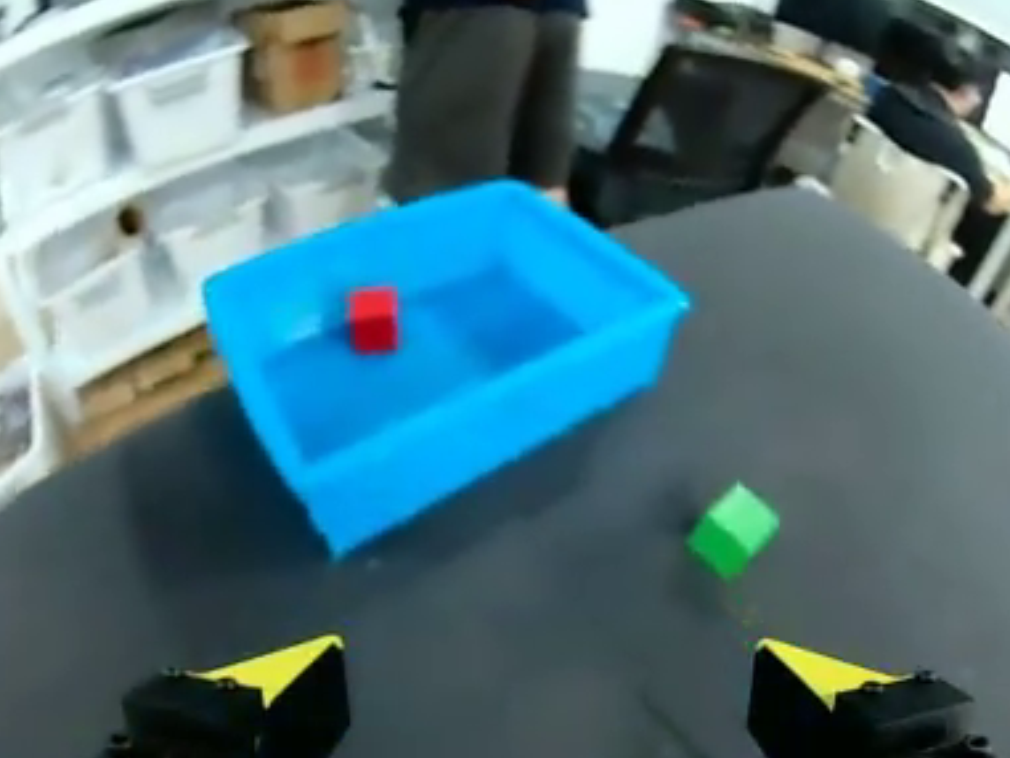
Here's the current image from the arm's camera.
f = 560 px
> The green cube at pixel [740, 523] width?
About 4.0 cm
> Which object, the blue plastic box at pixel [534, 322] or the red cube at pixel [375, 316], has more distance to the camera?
The blue plastic box
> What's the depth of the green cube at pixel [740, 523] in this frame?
About 26.0 cm
